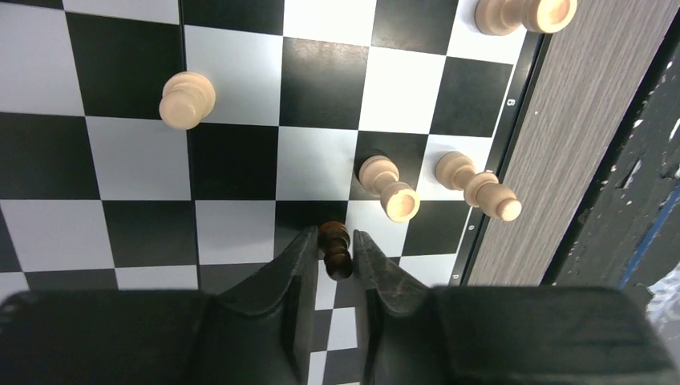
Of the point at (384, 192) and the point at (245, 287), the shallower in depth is the point at (245, 287).
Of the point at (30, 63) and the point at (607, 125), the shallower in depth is the point at (30, 63).
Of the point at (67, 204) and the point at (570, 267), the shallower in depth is the point at (67, 204).
